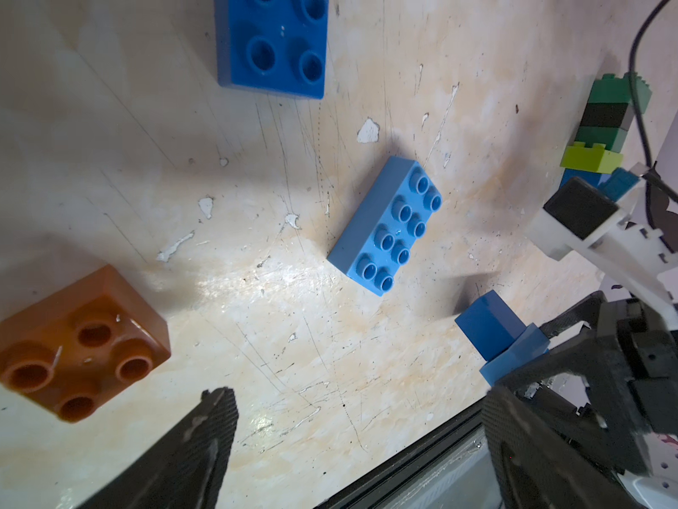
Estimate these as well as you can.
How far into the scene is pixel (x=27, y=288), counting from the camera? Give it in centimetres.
approx. 9.3 centimeters
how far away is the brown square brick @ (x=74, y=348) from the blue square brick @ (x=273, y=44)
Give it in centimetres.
approx. 10.2 centimeters
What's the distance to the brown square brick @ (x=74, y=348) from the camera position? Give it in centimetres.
approx. 8.9 centimeters
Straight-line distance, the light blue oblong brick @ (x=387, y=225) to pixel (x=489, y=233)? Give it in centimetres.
approx. 14.3 centimeters
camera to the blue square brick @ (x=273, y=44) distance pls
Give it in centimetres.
approx. 8.3 centimeters
